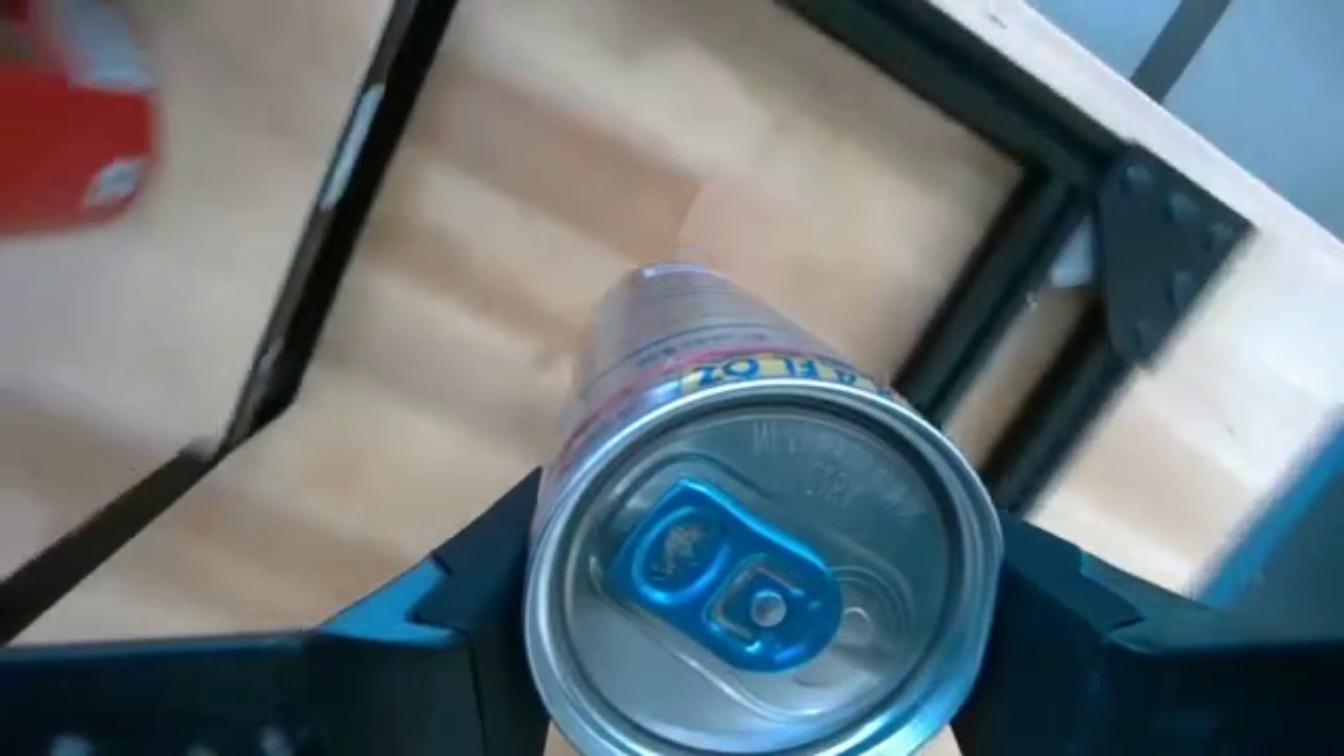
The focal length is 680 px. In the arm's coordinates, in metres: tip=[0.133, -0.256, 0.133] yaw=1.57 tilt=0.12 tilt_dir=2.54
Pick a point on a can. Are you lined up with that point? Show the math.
Can: at (763, 568)
Spot straight below the gripper: (750, 496)
Gap right in the image ≈ -0.004 m
Gap up in the image ≈ 0.008 m, after correcting for the viewing angle (in raw pixels, the point is below the landing spot)
Image right, in the arm's axes = (cos(yaw), sin(yaw)) = (cos(1.57), sin(1.57)) = (0.001, 1.000)
Image up, in the arm's axes = (-sin(yaw), cos(yaw)) = (-1.000, 0.001)
Move = gap right × image right + gap up × image up = -0.004 × (0.001, 1.000) + 0.008 × (-1.000, 0.001) = (-0.008, -0.004) m
Goal = tip + move = (0.133, -0.256) + (-0.008, -0.004) = (0.125, -0.260) m
Distance to move = √((-0.008)² + (-0.004)²) = 0.009 m
Lined up (within 0.02 m)? 0.009 < 0.02, so yes
